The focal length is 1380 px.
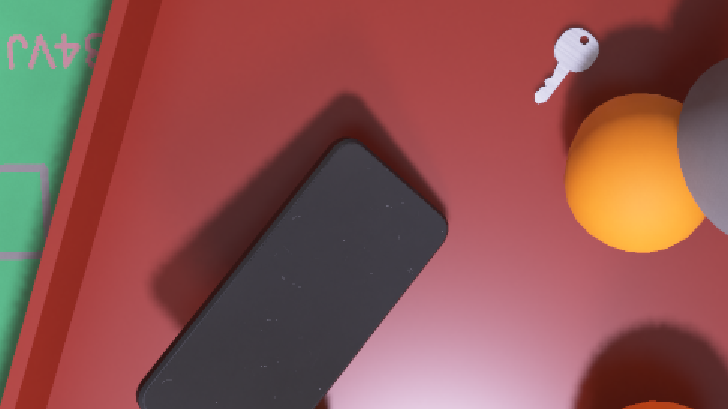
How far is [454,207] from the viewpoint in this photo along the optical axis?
0.622 m

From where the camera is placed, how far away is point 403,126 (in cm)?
61.6

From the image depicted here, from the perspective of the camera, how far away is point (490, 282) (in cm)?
62.8

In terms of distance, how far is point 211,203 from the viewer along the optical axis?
2.057 feet

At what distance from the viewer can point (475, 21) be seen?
1.987ft

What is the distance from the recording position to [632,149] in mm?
551

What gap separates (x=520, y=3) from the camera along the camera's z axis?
23.75 inches
